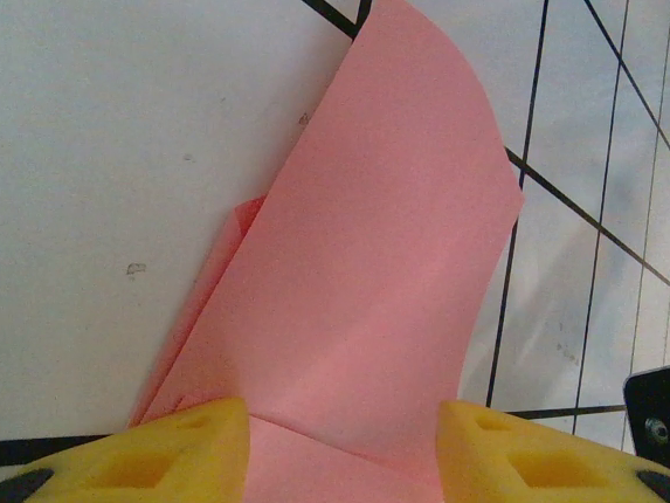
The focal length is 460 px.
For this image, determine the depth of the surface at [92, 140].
7.7cm

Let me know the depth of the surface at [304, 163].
10.8cm

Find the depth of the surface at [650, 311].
34.6cm

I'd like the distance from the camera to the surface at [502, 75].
17.1cm

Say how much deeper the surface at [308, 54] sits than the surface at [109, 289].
2.8cm

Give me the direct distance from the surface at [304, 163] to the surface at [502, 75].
10.4cm

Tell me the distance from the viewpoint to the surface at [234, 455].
8.3cm

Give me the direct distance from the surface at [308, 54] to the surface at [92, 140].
5.4cm

